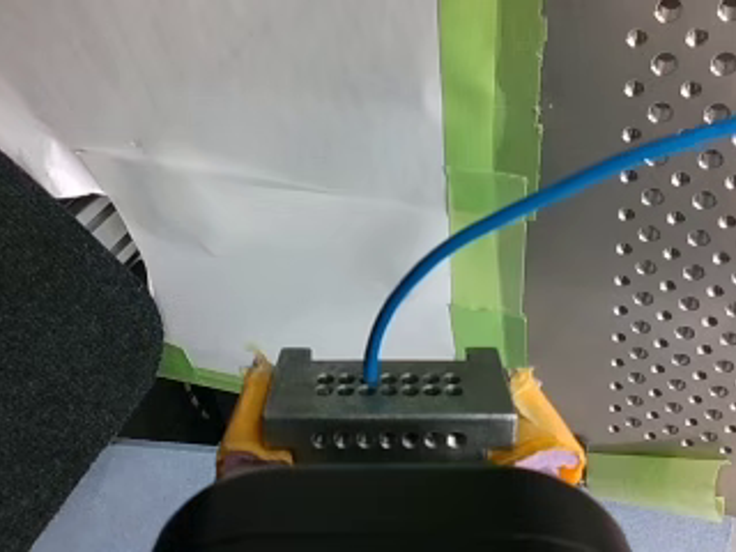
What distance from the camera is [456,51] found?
28.3cm

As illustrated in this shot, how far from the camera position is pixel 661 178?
0.287 meters

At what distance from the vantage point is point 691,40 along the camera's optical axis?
0.810ft

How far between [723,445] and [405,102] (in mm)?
260

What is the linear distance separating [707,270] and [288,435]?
0.262 m

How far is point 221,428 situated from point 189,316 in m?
0.516

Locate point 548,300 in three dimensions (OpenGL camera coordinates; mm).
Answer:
(94, -13, -358)

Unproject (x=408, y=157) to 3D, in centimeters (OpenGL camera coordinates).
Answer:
(1.9, 5.7, -33.3)

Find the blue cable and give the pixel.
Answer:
(486, 224)

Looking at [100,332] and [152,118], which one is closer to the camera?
[152,118]

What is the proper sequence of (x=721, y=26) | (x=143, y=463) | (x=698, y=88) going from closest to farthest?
(x=721, y=26) < (x=698, y=88) < (x=143, y=463)

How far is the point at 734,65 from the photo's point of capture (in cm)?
24.9

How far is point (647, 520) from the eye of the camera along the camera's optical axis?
0.449 m

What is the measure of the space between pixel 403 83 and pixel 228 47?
9.6cm

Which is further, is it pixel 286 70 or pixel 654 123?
pixel 286 70

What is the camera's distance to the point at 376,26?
29.4 cm

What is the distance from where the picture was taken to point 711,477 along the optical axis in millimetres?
392

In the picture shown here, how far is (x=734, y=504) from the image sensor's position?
1.370ft
